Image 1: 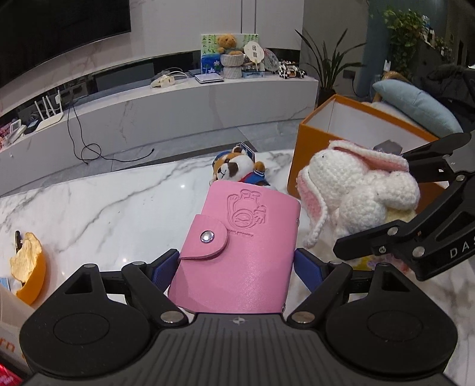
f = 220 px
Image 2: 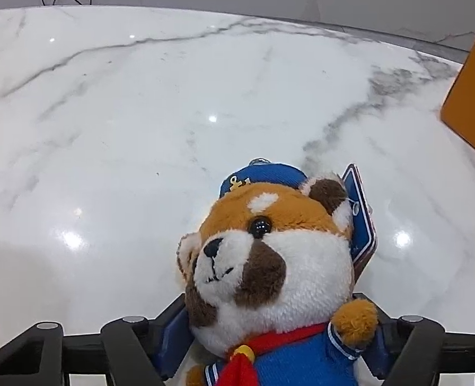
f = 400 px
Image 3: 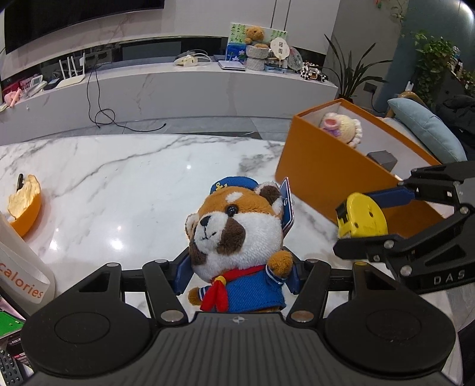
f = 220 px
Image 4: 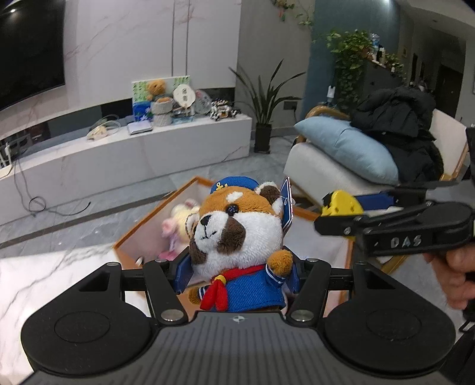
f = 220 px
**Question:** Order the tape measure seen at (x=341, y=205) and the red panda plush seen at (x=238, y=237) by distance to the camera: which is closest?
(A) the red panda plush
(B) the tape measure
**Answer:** (A)

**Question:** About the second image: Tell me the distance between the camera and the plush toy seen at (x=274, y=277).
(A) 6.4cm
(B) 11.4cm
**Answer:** (B)

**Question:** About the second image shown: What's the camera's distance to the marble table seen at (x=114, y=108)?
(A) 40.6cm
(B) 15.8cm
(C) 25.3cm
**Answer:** (C)

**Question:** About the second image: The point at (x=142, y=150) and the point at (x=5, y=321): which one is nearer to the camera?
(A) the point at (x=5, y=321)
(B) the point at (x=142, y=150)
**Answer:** (A)

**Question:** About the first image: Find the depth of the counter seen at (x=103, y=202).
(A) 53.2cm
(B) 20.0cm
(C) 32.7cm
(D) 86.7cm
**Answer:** (C)

